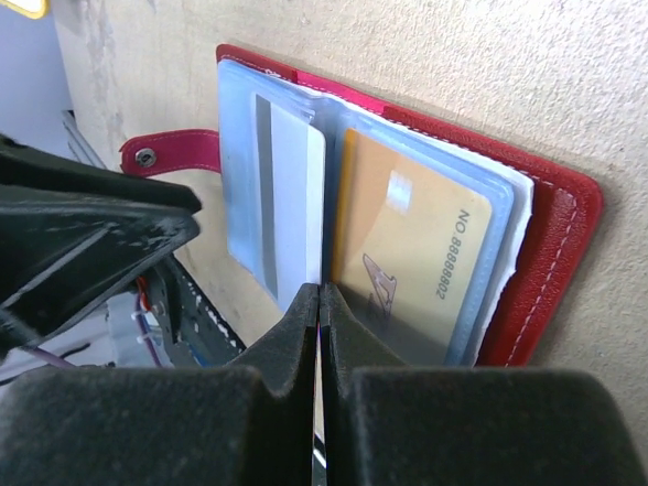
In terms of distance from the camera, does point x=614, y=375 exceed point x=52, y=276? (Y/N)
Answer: N.
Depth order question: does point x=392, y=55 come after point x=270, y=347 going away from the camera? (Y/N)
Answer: Y.
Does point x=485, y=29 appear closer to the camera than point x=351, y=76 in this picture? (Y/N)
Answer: Y.
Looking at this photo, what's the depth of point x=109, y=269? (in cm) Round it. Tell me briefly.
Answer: Estimated at 18 cm.
